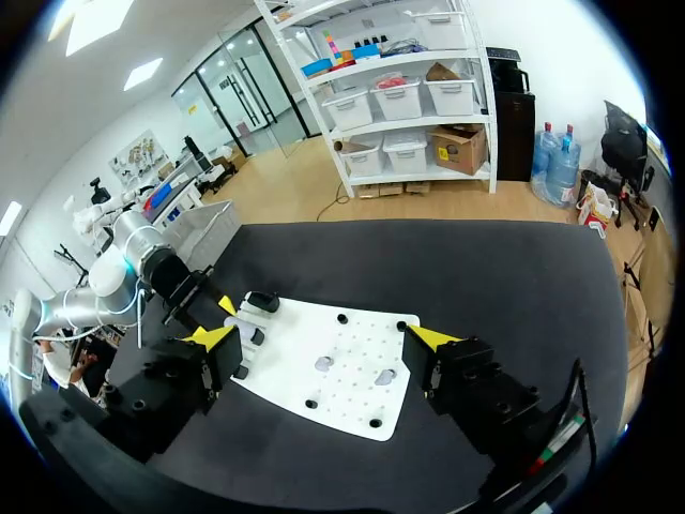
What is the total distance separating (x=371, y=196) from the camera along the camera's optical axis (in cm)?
172.9

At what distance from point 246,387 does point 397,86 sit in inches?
55.39

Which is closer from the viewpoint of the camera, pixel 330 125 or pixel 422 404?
pixel 422 404

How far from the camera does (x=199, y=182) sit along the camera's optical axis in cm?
349.2

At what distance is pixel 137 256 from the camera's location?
274 millimetres

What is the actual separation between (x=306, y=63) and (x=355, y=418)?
201.7 centimetres

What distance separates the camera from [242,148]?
4.027 meters

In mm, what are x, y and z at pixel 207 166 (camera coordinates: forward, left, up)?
(3444, 2190, 1494)

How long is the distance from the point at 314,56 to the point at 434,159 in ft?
4.195

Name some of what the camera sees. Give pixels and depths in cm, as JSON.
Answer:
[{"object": "board", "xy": [343, 401], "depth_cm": 21.9}]

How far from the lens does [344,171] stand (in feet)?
5.551

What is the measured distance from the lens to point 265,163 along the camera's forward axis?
11.014ft

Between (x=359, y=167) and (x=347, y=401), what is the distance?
163.2 centimetres

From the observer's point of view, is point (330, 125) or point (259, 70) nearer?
point (330, 125)

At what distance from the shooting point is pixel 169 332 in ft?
1.357

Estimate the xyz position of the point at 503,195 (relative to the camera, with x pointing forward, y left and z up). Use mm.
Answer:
(1233, -1247, 389)

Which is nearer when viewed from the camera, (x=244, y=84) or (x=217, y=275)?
(x=217, y=275)

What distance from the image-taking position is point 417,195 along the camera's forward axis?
5.120 feet
